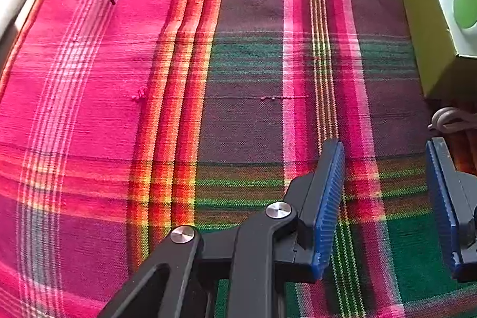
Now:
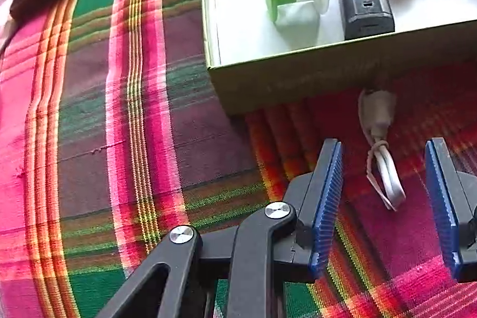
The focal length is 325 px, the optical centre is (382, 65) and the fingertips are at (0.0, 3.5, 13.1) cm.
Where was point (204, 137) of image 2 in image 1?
[403, 113]
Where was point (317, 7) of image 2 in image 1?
out of view
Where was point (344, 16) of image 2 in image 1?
out of view
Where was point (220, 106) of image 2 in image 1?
[418, 88]
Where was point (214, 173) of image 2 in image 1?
[410, 148]
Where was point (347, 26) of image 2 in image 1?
out of view
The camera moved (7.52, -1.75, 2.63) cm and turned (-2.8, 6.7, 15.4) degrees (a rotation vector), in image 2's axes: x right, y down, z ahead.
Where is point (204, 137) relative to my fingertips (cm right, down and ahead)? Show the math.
In image 1: (403, 113)
Lens distortion: too large to triangulate
Depth by eye ~ 12.6 cm
Right of the camera ~ -7.9 cm
Down from the camera ~ 3.2 cm
Offset = (right, down, depth) - fingertips = (-7.9, 3.2, 12.6) - (0.0, 3.5, 13.1) = (-7.9, -0.3, -0.5) cm
Between the fingers? no
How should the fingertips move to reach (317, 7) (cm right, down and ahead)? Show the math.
In image 1: out of view, so can't triangulate
Depth by eye ~ 17.1 cm
Right of the camera = (x - centre x) * depth / focal length = (317 - 382) * 17.1 / 325 = -3.4 cm
Down from the camera = (y - centre y) * depth / focal length = (7 - 65) * 17.1 / 325 = -3.1 cm
Offset = (right, down, depth) - fingertips = (-3.4, -3.1, 17.1) - (0.0, 3.5, 13.1) = (-3.4, -6.6, 4.0) cm
Between the fingers? no
